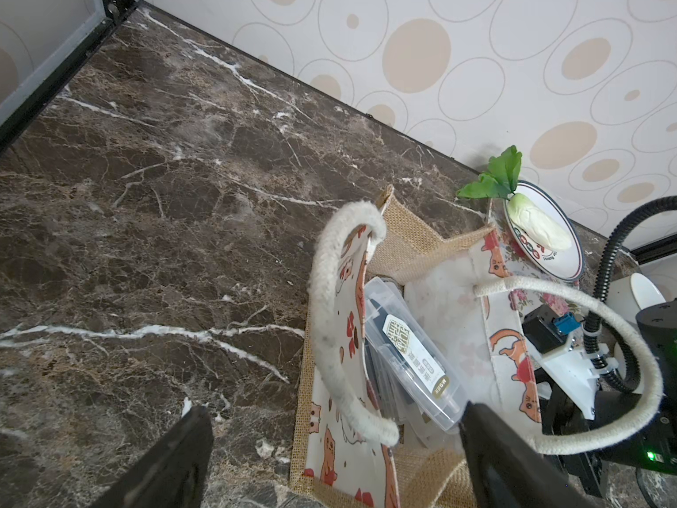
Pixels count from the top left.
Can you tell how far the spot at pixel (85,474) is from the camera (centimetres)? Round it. 22 centimetres.
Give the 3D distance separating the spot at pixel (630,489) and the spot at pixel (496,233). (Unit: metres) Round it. The distance is about 0.45 metres.
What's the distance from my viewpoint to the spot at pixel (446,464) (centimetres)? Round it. It's 17 centimetres away.
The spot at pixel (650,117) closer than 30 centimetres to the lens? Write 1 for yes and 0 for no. 0
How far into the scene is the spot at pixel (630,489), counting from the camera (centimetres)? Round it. The camera is 42 centimetres from the spot at pixel (630,489).
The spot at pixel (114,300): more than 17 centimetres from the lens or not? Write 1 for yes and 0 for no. 1
